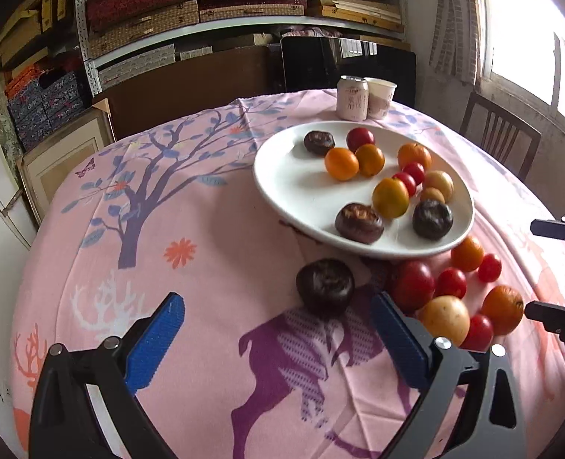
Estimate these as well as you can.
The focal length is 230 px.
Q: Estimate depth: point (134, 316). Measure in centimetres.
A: 15.3 centimetres.
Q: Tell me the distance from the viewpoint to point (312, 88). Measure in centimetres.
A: 100.8 centimetres.
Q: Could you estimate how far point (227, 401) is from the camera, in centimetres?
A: 11.5 centimetres.
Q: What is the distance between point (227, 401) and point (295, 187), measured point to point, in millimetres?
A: 209 millimetres.
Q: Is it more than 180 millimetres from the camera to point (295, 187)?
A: Yes.
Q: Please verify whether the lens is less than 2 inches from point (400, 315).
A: No.
